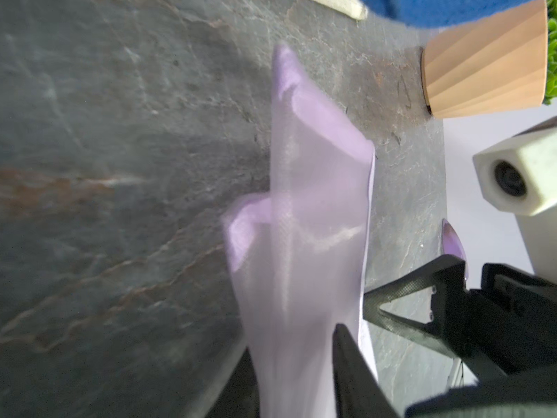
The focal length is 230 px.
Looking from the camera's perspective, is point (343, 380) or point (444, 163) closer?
point (343, 380)

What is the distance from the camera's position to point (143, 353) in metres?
0.077

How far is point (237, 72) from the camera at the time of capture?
0.338ft

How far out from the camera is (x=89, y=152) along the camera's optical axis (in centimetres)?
6.9

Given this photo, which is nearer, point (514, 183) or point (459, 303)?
point (514, 183)

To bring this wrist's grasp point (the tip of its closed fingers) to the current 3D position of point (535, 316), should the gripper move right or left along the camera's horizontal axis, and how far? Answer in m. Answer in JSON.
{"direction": "right", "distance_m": 0.115}

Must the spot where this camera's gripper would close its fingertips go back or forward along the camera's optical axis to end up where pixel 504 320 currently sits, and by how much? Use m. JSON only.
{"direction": "forward", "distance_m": 0.023}

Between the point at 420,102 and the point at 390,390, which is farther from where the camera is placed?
the point at 420,102

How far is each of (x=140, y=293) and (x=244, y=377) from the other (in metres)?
0.040

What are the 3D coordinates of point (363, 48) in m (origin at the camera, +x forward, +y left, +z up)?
(0.189, -0.072, 0.125)

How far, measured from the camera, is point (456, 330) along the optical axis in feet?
0.482

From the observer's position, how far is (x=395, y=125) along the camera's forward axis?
0.777 ft

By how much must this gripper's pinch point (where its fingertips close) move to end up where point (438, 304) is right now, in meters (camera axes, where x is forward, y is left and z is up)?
(0.056, -0.102, -0.011)

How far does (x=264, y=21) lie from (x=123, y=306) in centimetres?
12.7

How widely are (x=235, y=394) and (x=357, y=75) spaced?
201 mm

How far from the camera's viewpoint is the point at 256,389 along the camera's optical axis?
6.7 centimetres

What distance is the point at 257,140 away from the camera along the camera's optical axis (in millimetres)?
110

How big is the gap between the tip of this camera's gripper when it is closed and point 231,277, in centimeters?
3.5

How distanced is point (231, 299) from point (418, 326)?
136mm

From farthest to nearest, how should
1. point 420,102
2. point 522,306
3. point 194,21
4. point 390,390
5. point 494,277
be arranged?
point 420,102
point 390,390
point 494,277
point 522,306
point 194,21

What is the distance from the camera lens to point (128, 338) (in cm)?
7.4

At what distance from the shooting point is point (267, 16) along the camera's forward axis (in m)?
0.116

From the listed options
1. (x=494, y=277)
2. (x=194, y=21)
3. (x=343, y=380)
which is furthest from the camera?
(x=494, y=277)

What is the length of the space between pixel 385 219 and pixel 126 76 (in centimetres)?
20.5

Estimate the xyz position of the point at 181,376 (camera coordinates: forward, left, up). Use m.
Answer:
(0.084, 0.033, -0.054)

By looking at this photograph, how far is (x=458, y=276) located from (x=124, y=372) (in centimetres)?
17.6

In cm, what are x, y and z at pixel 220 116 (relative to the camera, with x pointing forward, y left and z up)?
(9.7, 2.3, 3.6)
